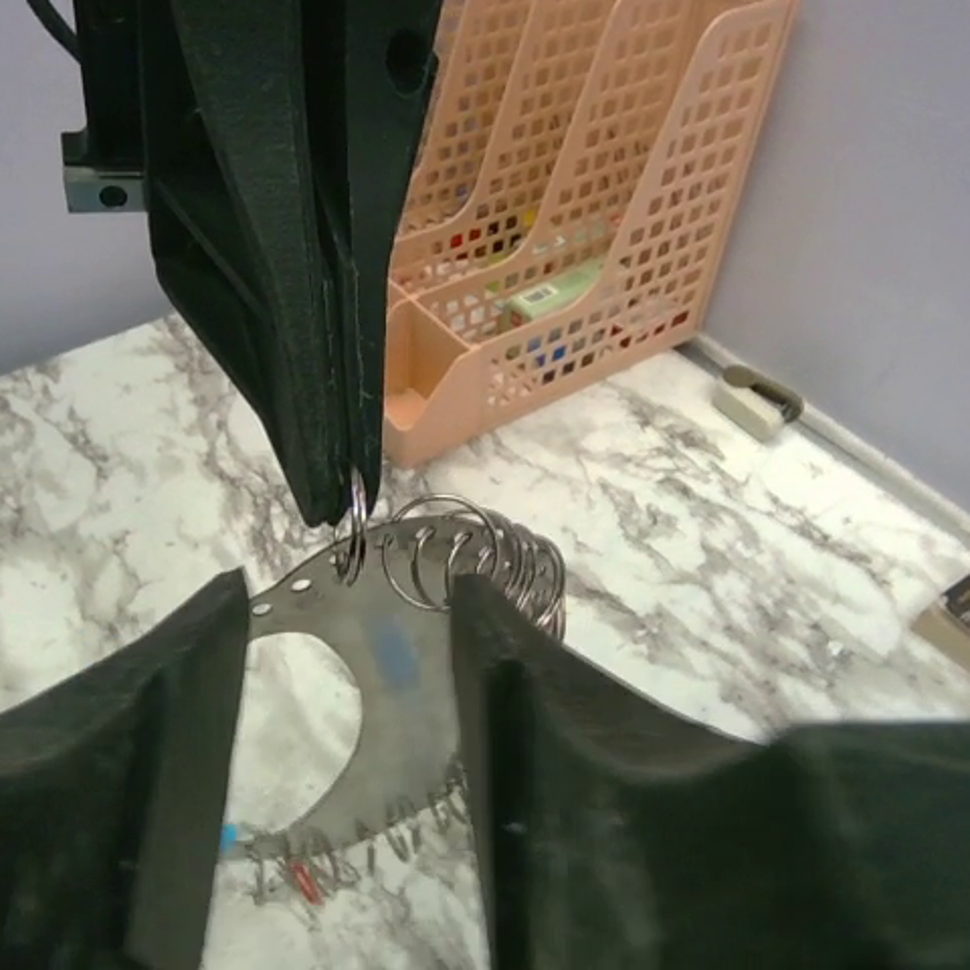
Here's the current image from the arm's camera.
| sideways alignment to the red key @ <302, 871> (inches; use signs: + is left) | 1.4 |
| remaining TCP advance to the red key @ <302, 871> (inches) | 1.1 |
